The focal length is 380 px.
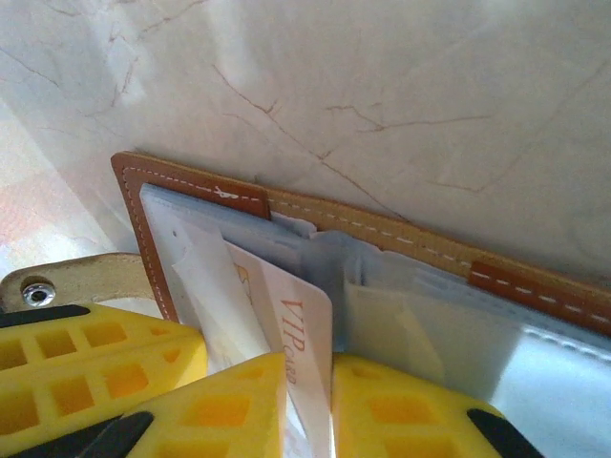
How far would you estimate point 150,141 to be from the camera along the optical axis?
10.3 centimetres

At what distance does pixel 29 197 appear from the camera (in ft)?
0.59

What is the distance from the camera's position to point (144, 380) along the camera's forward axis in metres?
0.10

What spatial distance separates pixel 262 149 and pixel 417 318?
4.7 cm

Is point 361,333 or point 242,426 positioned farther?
point 361,333

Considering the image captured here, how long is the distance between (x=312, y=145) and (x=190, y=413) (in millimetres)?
55

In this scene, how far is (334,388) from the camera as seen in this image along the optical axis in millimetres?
79

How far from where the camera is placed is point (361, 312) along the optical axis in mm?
79

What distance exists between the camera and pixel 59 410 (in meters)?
0.08

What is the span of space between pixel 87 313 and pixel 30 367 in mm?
24

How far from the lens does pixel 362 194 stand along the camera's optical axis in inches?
2.85

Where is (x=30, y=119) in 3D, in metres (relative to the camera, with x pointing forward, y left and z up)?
(0.140, 0.102, 0.042)

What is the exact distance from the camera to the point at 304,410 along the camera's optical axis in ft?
0.32

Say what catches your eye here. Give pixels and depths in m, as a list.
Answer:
- metal snap (38, 295): 0.130 m

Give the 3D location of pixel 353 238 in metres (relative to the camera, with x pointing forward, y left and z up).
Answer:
(0.075, -0.011, -0.002)

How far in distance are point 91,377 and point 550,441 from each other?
0.10 metres
